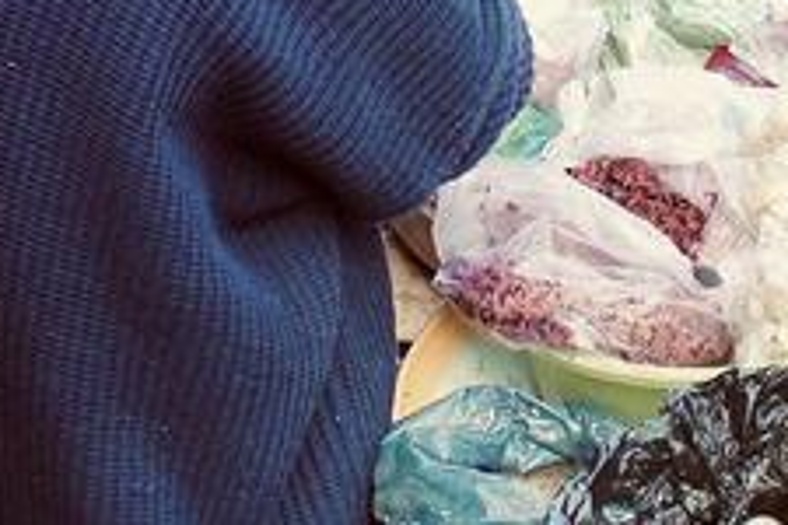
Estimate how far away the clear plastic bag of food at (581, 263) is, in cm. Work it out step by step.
Opposite edges: (437, 196), (718, 368)
Actual size ≈ 30.8 cm
Size in pixels = √((718 - 437)² + (368 - 196)²) = 329 px
Focal length ≈ 2850 px
Depth = focal length × actual size / size in pixels = 2850 × 30.8 / 329 = 266.8 cm
